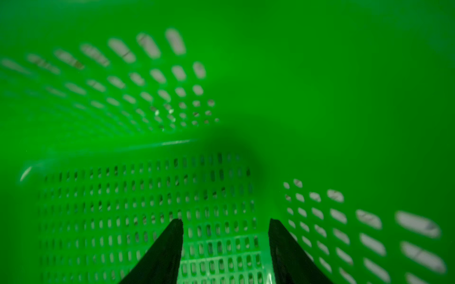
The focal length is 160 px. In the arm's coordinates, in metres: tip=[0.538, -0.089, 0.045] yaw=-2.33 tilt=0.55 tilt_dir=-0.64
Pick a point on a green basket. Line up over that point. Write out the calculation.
Green basket: at (119, 158)
Going straight down, the gripper lands at: (228, 197)
Gap right in the picture ≈ -0.108 m
Gap up in the picture ≈ 0.037 m
Picture right, in the arm's axes = (cos(yaw), sin(yaw)) = (cos(-2.33), sin(-2.33)) = (-0.688, -0.725)
Picture up, in the arm's axes = (-sin(yaw), cos(yaw)) = (0.725, -0.688)
Move = gap right × picture right + gap up × picture up = -0.108 × (-0.688, -0.725) + 0.037 × (0.725, -0.688) = (0.101, 0.053) m
Goal = tip + move = (0.538, -0.089) + (0.101, 0.053) = (0.639, -0.036) m
Length of the move = √(0.101² + 0.053²) = 0.114 m
Lined up before moving (within 0.02 m)? 0.114 ≥ 0.02, so no
